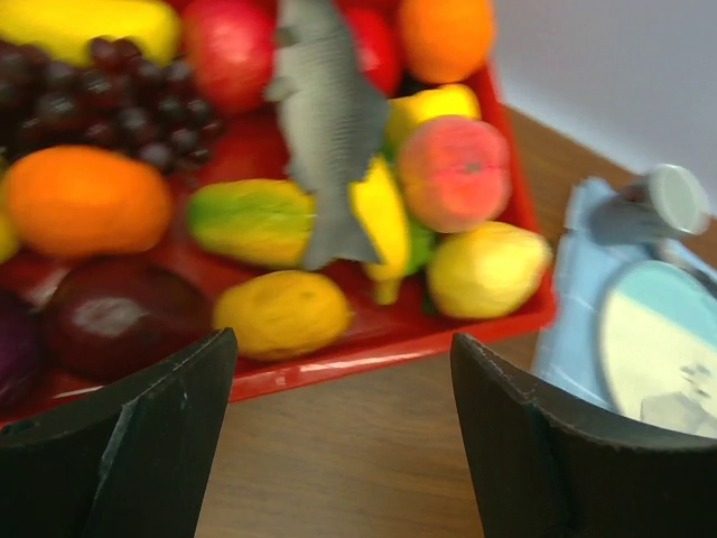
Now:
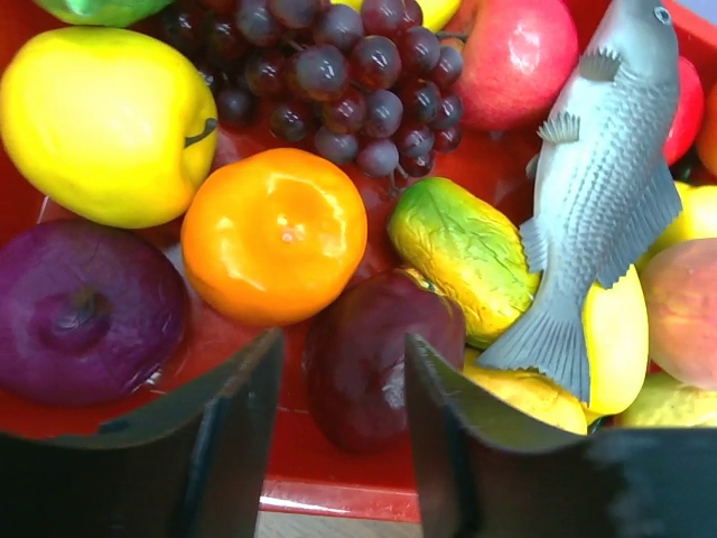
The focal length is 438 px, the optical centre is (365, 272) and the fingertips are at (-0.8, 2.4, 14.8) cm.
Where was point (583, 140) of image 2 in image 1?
[300, 90]
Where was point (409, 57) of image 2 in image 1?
[140, 79]
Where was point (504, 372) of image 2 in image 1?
[320, 272]
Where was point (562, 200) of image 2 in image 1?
[305, 136]
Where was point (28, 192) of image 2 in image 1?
out of view
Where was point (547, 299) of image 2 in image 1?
[321, 207]
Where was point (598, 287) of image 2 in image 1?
[354, 183]
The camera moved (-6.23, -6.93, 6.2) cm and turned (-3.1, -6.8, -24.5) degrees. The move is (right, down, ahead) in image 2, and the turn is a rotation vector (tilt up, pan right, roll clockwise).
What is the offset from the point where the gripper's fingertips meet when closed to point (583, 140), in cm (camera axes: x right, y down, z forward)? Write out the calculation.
Same point in image 1: (300, 90)
Lens distortion: small
Without the rotation = (300, 90) rotated by (3.1, 6.8, 24.5) degrees = (438, 62)
Disparity in x = 438 − 583 = -145 px
Pixels from centre = 438 − 365 = 73 px
Depth = (focal length × move right − pixels from centre × move ahead) / disparity = (438 × (-6.23) − 73 × 6.2) / (-145) = (-2728.74 − 452.6) / (-145) = -3181.34 / (-145) = 21.9 cm
Right of the camera = (x − centre x) × depth / focal length = (583 − 365) × 21.9 / 438 = 10.9 cm
Down from the camera = (y − centre y) × depth / focal length = (140 − 272) × 21.9 / 438 = -6.6 cm
From the fingertips = (right, down, depth) − fingertips = (10.9, -6.6, 21.9) − (-0.8, 2.4, 14.8) = (11.7, -9.0, 7.1) cm
Between the fingers? no
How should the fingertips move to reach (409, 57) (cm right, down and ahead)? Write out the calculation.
Same point in image 1: (140, 79)
Lens distortion: small
Without the rotation = (140, 79) rotated by (3.1, 6.8, 24.5) degrees = (297, -6)
Disparity in x = 297 − 409 = -112 px
Pixels from centre = 297 − 365 = -68 px
Depth = (focal length × move right − pixels from centre × move ahead) / disparity = (438 × (-6.23) − (-68) × 6.2) / (-112) = (-2728.74 − (-421.6)) / (-112) = -2307.14 / (-112) = 20.6 cm
Right of the camera = (x − centre x) × depth / focal length = (409 − 365) × 20.6 / 438 = 2.1 cm
Down from the camera = (y − centre y) × depth / focal length = (57 − 272) × 20.6 / 438 = -10.1 cm
From the fingertips = (right, down, depth) − fingertips = (2.1, -10.1, 20.6) − (-0.8, 2.4, 14.8) = (2.9, -12.5, 5.8) cm
Between the fingers? no
